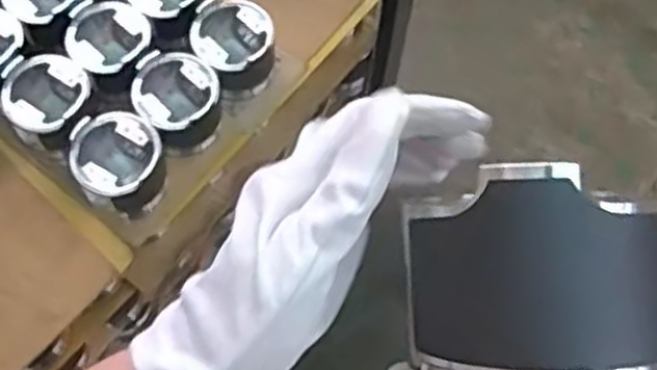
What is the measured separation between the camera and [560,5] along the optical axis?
174.4 cm

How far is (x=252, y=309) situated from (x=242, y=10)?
71.9 cm

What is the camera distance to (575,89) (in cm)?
169.3

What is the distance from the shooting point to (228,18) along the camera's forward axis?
981 millimetres

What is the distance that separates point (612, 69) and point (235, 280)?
1.585m

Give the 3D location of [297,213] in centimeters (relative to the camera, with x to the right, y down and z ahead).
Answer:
(-1.1, 1.0, 28.8)

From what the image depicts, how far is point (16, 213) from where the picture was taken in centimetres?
95.5

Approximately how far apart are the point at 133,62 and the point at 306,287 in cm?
68.8

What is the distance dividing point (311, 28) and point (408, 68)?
569 mm

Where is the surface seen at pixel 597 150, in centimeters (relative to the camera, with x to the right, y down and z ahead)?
(52.4, -7.2, 159.9)

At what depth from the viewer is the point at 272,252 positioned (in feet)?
0.945

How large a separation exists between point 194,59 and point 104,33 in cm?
12.8

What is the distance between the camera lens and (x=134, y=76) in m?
0.912

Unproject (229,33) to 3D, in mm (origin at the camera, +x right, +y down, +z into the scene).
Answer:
(-126, -191, 990)

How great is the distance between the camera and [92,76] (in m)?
0.927

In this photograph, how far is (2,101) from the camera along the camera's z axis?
2.939ft

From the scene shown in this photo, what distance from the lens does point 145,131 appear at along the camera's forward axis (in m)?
0.904

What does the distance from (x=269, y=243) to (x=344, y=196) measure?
0.034m
